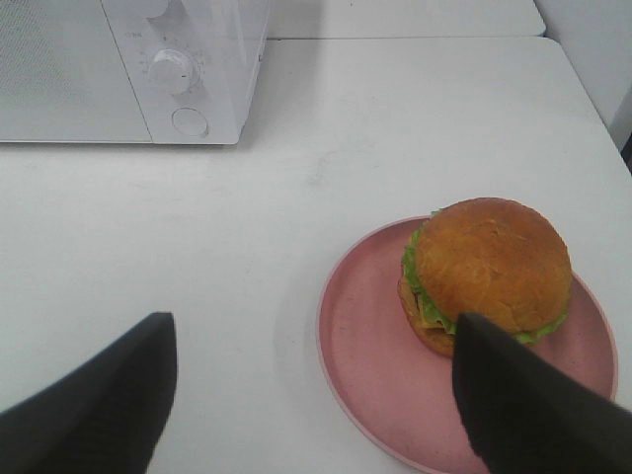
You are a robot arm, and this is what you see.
- depth of the pink plate near 365,337
Use a full sentence.
- The pink plate near 365,337 sits 37.6 cm from the camera.
- depth of the burger near 489,272
Use a full sentence.
- The burger near 489,272 sits 30.4 cm from the camera.
- depth of the spot at 507,413
Use a full sentence.
- The spot at 507,413 sits 9.4 cm from the camera.
- depth of the spot at 253,426
Use a full sentence.
- The spot at 253,426 sits 34.7 cm from the camera.
- depth of the spot at 56,178
Use a full sentence.
- The spot at 56,178 sits 52.7 cm from the camera.
